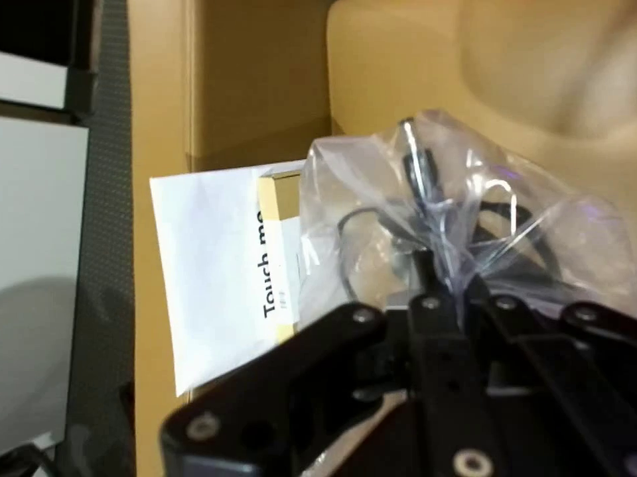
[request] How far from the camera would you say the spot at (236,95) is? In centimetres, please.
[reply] About 55.2 centimetres.
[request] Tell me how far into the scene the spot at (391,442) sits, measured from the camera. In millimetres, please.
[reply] About 84 millimetres.
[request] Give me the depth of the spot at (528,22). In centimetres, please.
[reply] About 55.5 centimetres.
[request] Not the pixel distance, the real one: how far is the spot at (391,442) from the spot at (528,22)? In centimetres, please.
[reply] About 60.0 centimetres.
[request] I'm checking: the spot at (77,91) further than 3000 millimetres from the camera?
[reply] No.
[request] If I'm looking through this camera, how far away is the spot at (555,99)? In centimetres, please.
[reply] About 54.3 centimetres.
